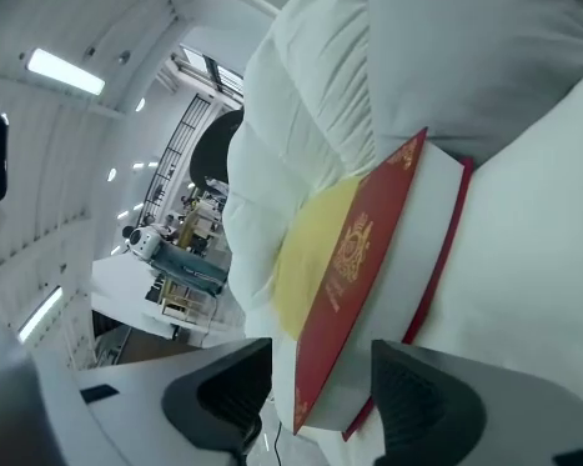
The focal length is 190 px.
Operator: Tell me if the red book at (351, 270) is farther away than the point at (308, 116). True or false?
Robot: false
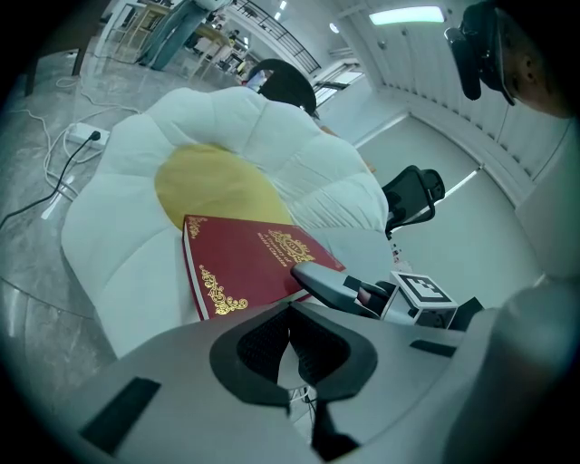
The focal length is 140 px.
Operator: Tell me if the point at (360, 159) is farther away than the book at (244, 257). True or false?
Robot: true
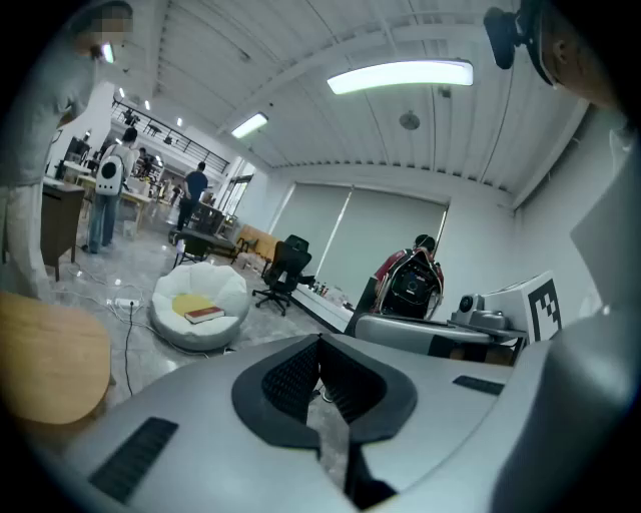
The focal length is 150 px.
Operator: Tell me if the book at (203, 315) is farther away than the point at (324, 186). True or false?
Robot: false
